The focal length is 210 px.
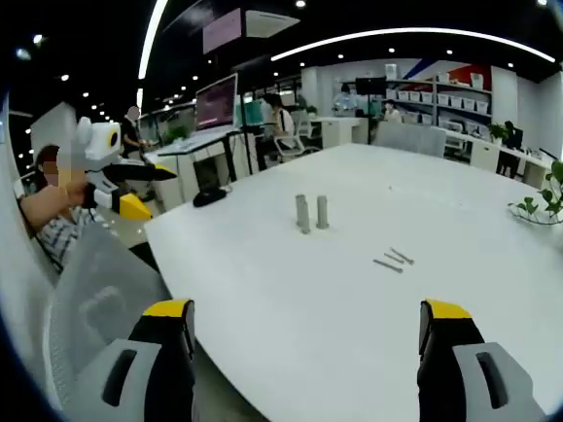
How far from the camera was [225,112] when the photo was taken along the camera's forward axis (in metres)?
0.77

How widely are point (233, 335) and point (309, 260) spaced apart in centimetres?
17.1

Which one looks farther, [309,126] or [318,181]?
[309,126]

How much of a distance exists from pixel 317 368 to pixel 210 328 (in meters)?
0.14

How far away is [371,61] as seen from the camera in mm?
4281

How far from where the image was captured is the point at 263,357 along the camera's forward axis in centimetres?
18.6

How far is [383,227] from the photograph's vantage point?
0.38m

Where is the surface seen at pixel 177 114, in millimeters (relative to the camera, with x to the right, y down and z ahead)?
(-2810, -2533, 4535)

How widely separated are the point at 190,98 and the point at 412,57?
6137 millimetres

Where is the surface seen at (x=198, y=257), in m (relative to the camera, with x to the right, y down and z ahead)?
(-0.159, 0.087, 0.365)

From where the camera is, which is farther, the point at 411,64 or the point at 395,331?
the point at 411,64

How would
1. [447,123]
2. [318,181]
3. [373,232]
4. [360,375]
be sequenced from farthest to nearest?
1. [447,123]
2. [318,181]
3. [373,232]
4. [360,375]

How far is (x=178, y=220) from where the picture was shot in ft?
1.70

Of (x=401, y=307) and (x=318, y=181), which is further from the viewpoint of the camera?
(x=318, y=181)

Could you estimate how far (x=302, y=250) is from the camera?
0.35m

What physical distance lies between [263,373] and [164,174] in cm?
32.5

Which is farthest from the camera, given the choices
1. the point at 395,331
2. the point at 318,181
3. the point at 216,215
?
the point at 318,181

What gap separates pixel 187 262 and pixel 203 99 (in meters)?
0.83

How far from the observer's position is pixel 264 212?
1.625 feet

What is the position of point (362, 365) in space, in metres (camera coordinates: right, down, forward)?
(0.080, 0.162, 0.159)

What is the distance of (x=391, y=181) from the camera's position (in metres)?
0.58

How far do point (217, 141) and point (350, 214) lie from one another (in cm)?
55.7

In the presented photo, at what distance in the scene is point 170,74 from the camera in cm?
376.9
